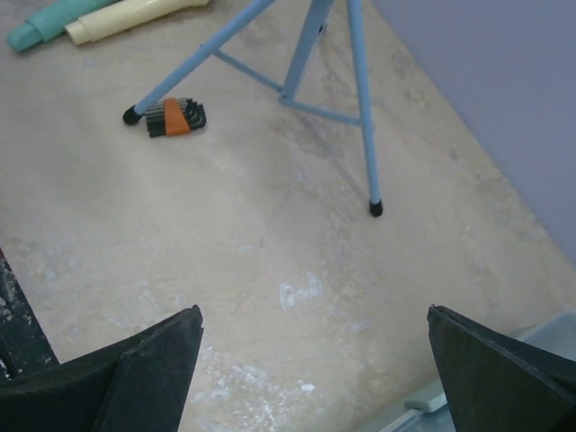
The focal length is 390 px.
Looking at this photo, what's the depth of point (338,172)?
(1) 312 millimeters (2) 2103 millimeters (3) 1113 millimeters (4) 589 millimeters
(4) 589 millimeters
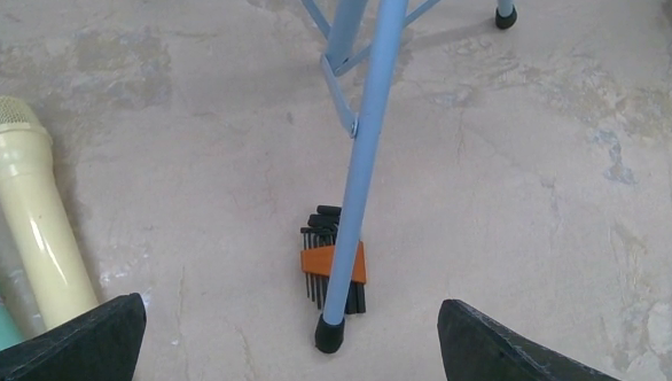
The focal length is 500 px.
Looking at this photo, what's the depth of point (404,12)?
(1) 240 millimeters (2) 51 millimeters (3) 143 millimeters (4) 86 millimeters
(1) 240 millimeters
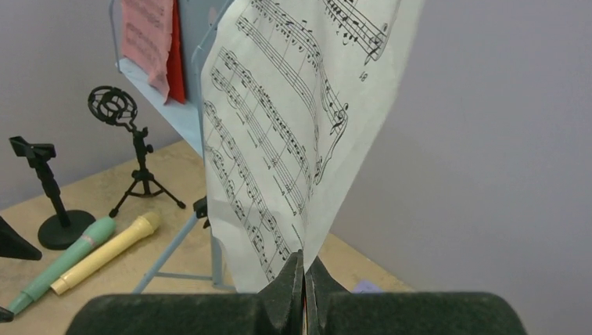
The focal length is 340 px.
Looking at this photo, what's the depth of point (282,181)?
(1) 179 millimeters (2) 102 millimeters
(1) 179 millimeters
